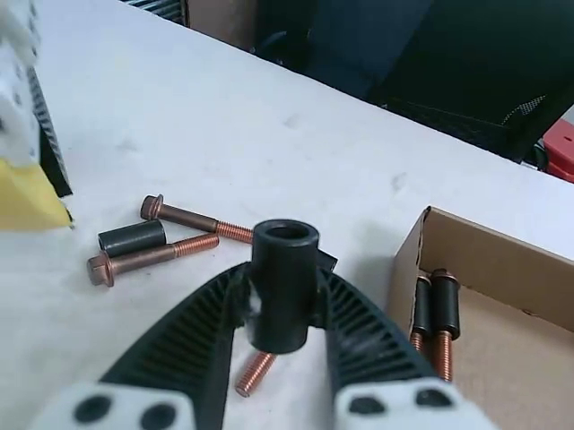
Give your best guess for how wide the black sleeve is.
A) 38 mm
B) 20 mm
B) 20 mm
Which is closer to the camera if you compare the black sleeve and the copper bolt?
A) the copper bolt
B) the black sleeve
B) the black sleeve
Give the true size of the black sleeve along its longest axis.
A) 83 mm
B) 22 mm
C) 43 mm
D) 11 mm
C) 43 mm
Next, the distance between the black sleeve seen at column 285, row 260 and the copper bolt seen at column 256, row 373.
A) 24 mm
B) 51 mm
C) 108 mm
C) 108 mm
